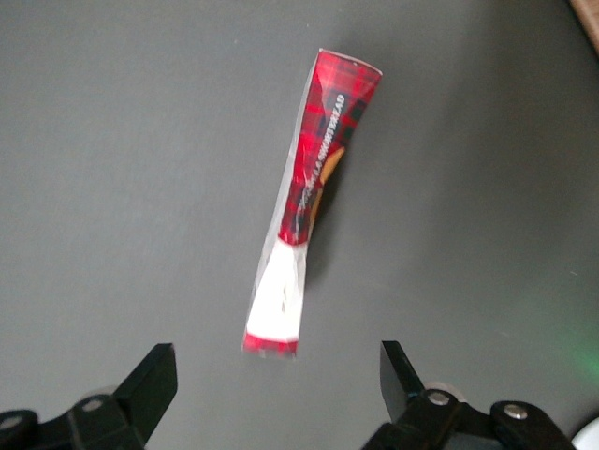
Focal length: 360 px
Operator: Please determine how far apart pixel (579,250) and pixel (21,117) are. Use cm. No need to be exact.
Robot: around 55 cm
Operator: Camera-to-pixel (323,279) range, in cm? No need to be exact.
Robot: around 37 cm
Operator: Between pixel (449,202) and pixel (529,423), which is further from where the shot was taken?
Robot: pixel (449,202)
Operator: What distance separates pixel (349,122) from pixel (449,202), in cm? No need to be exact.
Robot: around 18 cm
